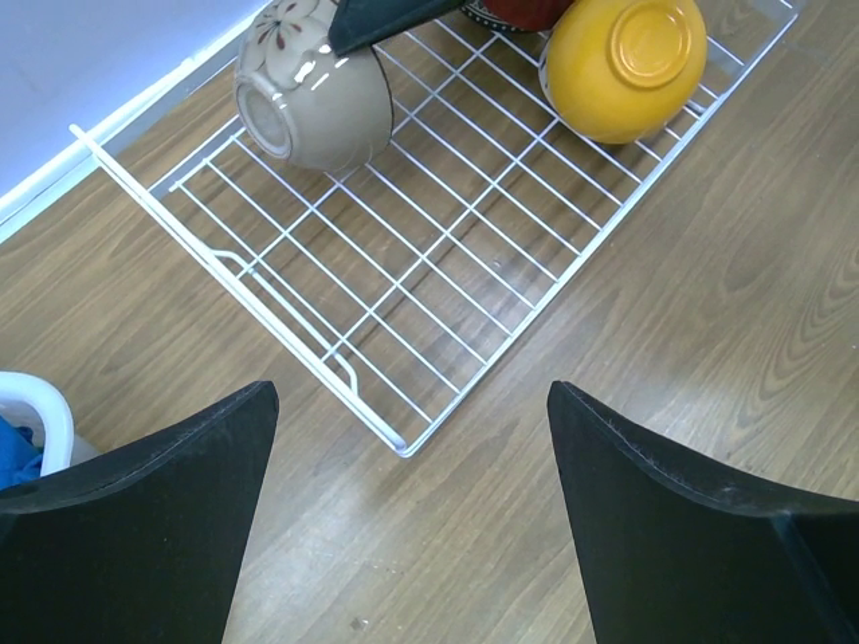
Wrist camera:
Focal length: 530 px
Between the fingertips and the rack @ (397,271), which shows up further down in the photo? the fingertips
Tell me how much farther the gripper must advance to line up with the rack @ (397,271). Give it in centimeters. 22.0
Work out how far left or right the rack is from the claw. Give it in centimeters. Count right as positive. -2.1
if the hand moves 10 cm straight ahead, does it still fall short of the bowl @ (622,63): yes
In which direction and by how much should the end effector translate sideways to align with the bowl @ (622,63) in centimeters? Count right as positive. 12.8
